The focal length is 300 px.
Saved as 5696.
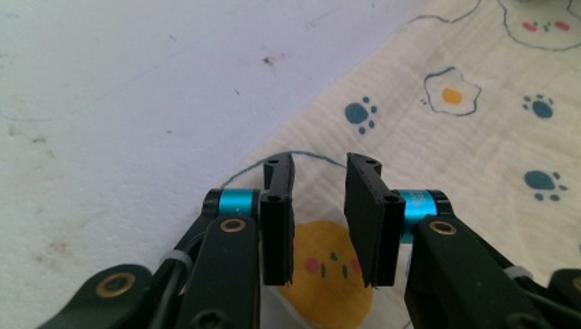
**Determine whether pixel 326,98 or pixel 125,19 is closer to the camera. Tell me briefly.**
Closer: pixel 326,98

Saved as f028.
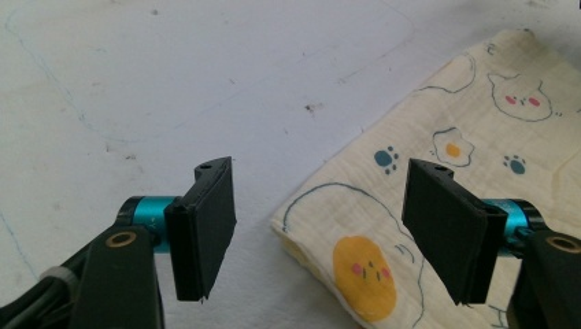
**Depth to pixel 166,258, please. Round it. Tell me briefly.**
Depth: 0.13 meters.

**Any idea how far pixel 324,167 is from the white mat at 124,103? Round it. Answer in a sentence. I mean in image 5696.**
I get 0.11 meters.

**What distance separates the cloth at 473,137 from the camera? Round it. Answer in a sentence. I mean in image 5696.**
It's roughly 0.13 meters from the lens.

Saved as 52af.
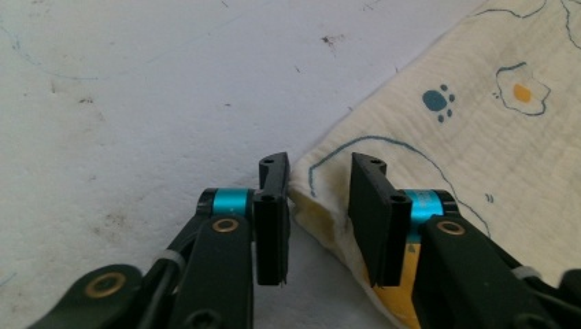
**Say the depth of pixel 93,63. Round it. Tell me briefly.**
Maybe 0.13 meters.

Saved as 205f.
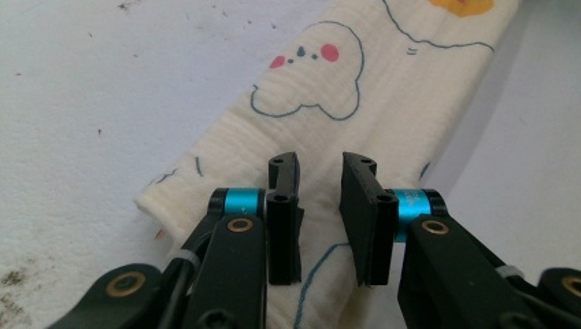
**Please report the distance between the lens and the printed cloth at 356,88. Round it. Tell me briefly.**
Maybe 0.13 meters.

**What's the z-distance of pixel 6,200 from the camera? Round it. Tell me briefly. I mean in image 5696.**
Depth: 0.12 meters.

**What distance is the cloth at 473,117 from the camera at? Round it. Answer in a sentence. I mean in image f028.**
It's roughly 0.21 meters from the lens.

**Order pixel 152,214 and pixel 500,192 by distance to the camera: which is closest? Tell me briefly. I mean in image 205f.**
pixel 152,214

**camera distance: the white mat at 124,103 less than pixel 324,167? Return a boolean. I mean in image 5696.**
False

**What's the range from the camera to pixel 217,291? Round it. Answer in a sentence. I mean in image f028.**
The camera is 0.13 meters from pixel 217,291.

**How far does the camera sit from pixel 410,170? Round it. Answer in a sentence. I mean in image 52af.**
It's about 0.11 meters away.

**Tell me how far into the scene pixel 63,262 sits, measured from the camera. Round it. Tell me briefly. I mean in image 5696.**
0.11 meters, roughly.

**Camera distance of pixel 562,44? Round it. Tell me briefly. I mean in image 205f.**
0.17 meters from the camera.

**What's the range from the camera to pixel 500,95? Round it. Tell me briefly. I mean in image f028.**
Estimated at 0.23 meters.

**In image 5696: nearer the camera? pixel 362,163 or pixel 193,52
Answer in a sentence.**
Pixel 362,163 is closer to the camera.

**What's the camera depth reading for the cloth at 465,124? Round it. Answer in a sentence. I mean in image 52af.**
The depth is 0.13 meters.

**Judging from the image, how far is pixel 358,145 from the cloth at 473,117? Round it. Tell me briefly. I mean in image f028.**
About 0.10 meters apart.

